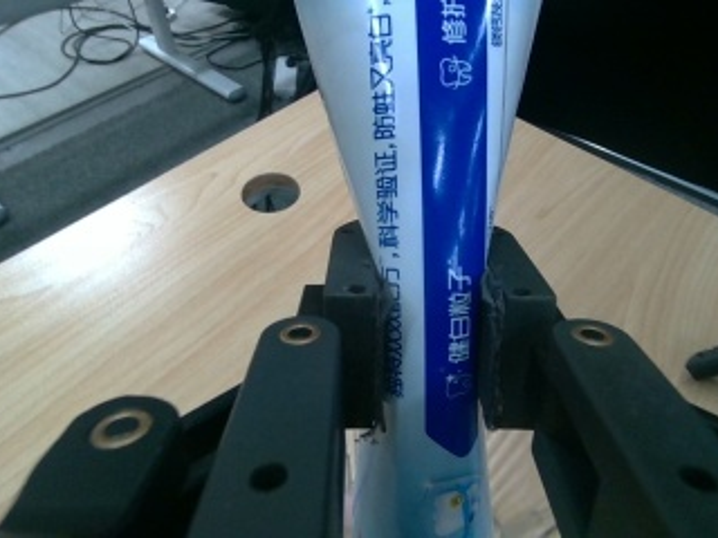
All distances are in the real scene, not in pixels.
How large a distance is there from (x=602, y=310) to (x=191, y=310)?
11.67 inches

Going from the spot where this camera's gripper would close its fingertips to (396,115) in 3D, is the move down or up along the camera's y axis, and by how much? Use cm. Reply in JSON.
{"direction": "up", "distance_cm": 3.2}

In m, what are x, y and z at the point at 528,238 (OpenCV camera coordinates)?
(0.140, -0.025, 0.393)

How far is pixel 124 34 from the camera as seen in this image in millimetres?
1740

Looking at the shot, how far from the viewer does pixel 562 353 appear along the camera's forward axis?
0.071m

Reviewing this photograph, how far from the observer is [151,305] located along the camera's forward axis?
1.133 feet

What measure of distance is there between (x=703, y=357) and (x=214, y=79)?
1.557 metres

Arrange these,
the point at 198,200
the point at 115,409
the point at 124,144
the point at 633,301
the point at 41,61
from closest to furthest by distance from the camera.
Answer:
the point at 115,409 → the point at 633,301 → the point at 198,200 → the point at 124,144 → the point at 41,61

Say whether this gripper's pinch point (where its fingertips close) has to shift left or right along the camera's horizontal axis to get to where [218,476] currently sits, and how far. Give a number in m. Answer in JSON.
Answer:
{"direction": "left", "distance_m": 0.032}

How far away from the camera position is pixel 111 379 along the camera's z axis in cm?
31.1

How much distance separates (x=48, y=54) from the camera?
1641mm

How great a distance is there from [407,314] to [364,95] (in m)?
0.039

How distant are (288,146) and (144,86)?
4.366 feet

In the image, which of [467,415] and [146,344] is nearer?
[467,415]

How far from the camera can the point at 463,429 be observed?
0.300 ft

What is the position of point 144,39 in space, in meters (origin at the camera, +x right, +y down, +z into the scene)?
(-0.730, -0.786, 1.689)

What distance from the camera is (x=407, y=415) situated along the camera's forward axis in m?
0.091

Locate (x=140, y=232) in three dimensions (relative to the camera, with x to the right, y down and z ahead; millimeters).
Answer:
(-170, -29, 388)

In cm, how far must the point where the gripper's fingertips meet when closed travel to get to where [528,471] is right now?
21.7

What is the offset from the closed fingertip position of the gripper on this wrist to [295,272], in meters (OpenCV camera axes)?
(-0.064, -0.004, 0.254)

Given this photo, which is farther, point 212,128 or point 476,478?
point 212,128

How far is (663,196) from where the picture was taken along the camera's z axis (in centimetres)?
43.0

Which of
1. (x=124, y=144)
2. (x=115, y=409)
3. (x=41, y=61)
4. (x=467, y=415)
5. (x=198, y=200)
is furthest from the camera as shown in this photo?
(x=41, y=61)

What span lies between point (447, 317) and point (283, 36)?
69.41 inches

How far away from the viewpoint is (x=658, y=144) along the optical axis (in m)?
0.681

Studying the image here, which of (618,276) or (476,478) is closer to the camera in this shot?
(476,478)

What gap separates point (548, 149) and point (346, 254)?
0.433 meters
